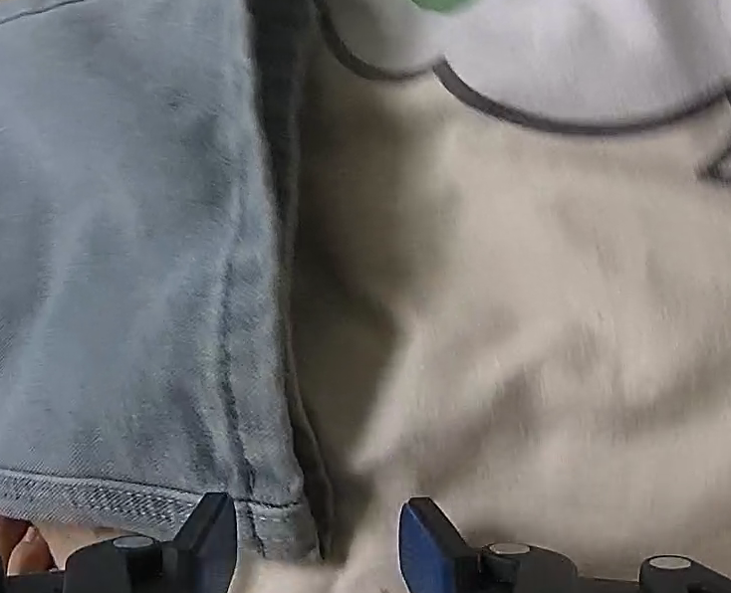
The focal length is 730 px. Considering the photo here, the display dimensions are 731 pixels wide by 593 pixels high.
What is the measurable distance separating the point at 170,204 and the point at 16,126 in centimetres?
10.9

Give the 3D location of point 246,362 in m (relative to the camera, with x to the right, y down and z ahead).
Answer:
(-0.026, 0.014, 0.160)

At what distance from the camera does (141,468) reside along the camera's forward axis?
0.174 metres

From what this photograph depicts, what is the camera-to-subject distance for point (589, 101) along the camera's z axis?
6.05 inches

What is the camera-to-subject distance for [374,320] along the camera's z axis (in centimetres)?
17.7

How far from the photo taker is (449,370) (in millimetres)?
165

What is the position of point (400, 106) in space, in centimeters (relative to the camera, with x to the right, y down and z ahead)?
(0.9, -4.7, 17.9)

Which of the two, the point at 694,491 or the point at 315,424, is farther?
the point at 315,424

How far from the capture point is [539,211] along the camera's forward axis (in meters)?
0.158

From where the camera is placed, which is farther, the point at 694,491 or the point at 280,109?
the point at 280,109

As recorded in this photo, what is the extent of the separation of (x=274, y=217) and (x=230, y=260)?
0.047ft

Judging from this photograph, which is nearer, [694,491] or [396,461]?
[694,491]

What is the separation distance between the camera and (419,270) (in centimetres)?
17.3

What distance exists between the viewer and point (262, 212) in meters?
0.169

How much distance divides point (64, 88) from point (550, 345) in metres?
0.180

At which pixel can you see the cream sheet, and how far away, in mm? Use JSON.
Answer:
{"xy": [637, 310], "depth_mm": 145}

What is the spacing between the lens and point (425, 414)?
0.167 metres

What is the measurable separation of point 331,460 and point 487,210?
7.1cm
